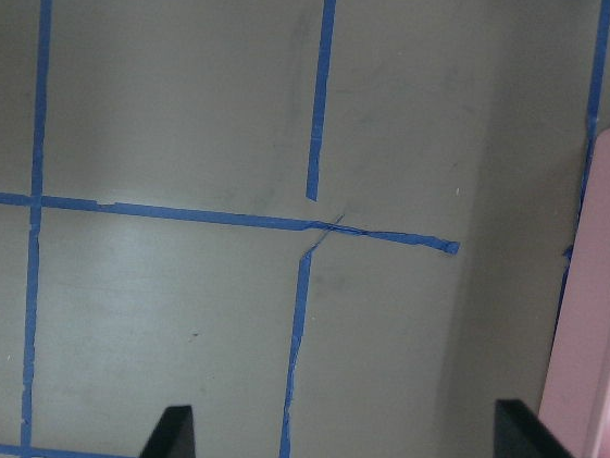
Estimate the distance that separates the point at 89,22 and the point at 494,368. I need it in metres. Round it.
Approx. 0.47 m
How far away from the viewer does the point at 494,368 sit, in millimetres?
Approx. 459 mm
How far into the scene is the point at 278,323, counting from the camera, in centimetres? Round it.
Approx. 46 cm
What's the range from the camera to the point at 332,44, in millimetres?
Approx. 432 mm
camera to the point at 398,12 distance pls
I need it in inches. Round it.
Approx. 17 in
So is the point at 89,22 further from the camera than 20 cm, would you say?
Yes
